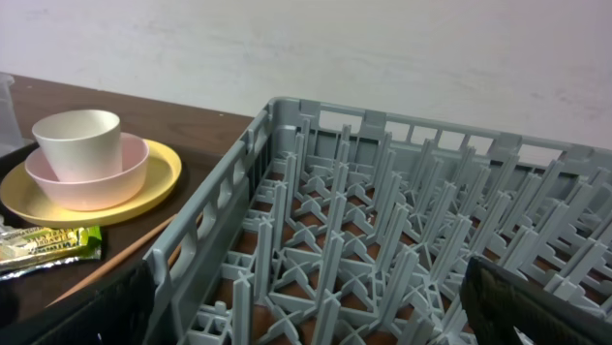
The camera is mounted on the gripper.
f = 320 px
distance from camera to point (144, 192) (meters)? 0.377 meters
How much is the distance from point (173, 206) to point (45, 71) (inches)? 22.0 inches
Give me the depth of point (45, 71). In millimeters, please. 660 millimeters
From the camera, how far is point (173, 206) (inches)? 14.5 inches
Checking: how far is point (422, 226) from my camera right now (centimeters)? 37.8 centimeters
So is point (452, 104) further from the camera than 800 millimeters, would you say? no
